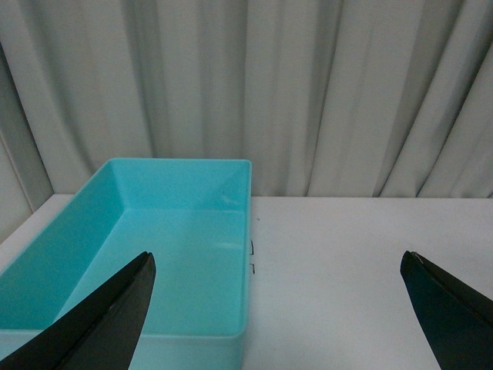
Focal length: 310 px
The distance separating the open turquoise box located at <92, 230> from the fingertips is 428 mm.
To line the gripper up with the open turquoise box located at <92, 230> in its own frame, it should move 238 mm to the left and 212 mm down.
